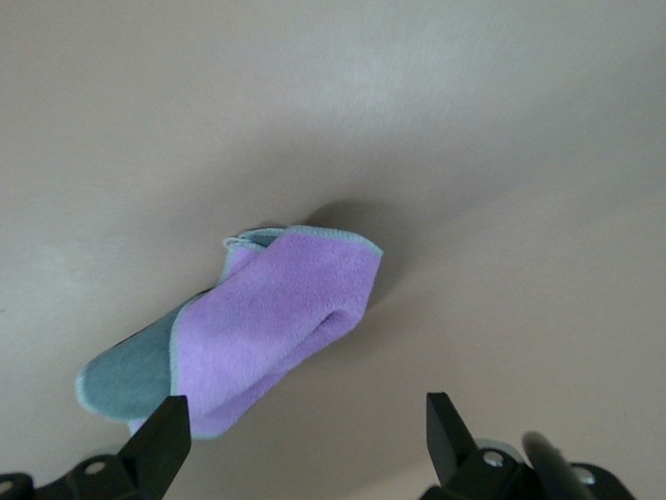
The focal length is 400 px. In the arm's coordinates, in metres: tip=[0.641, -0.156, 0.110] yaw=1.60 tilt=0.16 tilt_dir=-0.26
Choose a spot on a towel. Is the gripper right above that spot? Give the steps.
Towel: pixel (292, 291)
Where the gripper would land: (322, 312)
Gap right in the image ≈ -0.018 m
Gap up in the image ≈ 0.013 m
Image right, in the arm's axes = (cos(yaw), sin(yaw)) = (cos(1.60), sin(1.60)) = (-0.029, 1.000)
Image up, in the arm's axes = (-sin(yaw), cos(yaw)) = (-1.000, -0.029)
Move = gap right * image right + gap up * image up = -0.018 * (-0.029, 1.000) + 0.013 * (-1.000, -0.029) = (-0.012, -0.018) m
New position = tip + move = (0.641, -0.156) + (-0.012, -0.018) = (0.629, -0.174) m
Length of the move = sqrt((-0.012)^2 + (-0.018)^2) = 0.022 m
Lined up (within 0.02 m)? 0.022 >= 0.02, so no
